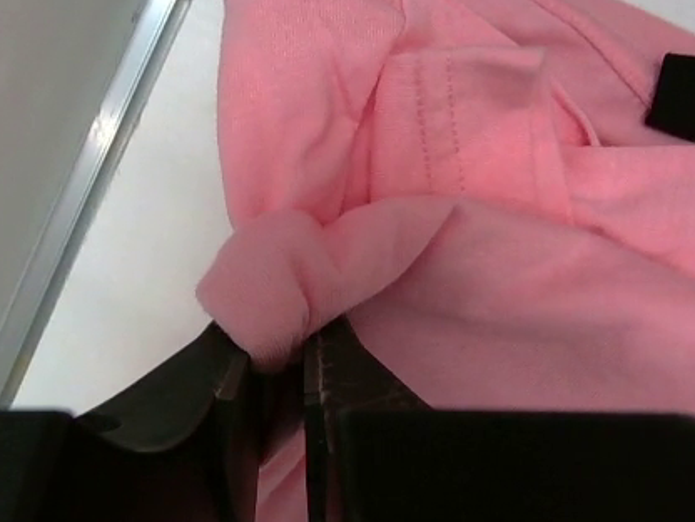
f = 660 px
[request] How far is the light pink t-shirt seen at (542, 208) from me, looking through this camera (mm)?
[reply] 156 millimeters
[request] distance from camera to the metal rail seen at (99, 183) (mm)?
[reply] 219 millimeters
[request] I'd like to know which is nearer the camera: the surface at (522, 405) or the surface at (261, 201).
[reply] the surface at (261, 201)
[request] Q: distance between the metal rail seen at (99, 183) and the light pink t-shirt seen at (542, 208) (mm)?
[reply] 145 millimeters
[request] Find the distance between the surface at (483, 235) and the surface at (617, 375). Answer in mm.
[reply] 49 millimeters
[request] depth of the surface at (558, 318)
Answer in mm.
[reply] 159 millimeters
